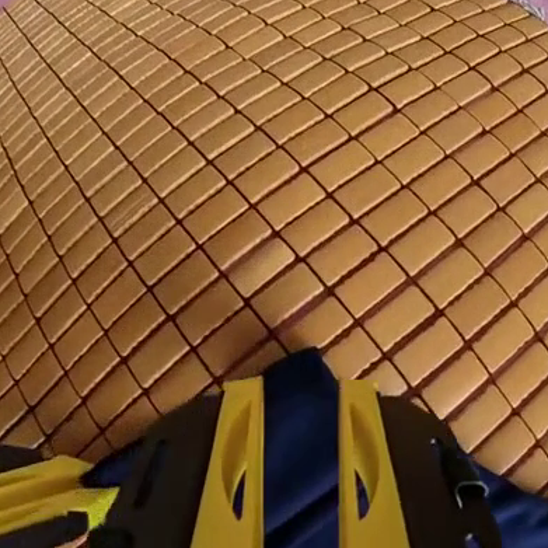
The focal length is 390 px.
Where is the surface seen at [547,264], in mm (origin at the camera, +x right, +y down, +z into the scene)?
(227, -21, 287)

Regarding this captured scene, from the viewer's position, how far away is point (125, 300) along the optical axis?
0.34m

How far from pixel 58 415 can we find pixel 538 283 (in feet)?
1.43

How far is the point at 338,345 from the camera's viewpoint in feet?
0.96

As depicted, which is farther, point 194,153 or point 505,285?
point 194,153

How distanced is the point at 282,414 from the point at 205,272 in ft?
0.44

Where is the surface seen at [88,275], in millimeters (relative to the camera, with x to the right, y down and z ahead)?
(-174, -6, 356)

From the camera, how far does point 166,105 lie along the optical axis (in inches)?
16.24

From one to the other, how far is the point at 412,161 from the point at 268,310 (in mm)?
183

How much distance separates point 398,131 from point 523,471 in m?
0.31

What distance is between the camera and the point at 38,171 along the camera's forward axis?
424 millimetres

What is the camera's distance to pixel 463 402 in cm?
26.2

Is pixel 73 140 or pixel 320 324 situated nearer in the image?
pixel 320 324

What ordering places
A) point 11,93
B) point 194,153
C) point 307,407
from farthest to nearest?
point 11,93, point 194,153, point 307,407

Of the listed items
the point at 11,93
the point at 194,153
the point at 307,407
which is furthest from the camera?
the point at 11,93

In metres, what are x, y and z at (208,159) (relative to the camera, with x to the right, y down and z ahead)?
(-0.062, -0.110, 0.374)

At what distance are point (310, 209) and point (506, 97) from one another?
24.2cm

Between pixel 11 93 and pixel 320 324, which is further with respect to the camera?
pixel 11 93

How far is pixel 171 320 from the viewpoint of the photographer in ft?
1.06

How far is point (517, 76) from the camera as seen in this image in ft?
1.18

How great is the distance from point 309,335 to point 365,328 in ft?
0.14

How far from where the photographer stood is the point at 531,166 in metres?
0.32

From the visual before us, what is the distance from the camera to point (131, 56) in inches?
18.15
